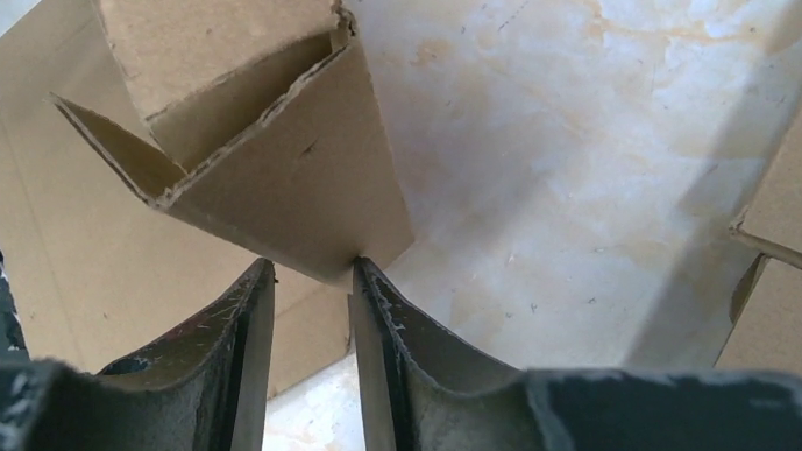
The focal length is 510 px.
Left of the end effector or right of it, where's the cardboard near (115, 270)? left
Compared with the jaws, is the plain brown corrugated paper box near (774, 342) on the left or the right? right
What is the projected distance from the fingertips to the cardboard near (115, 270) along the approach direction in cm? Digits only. 4.8
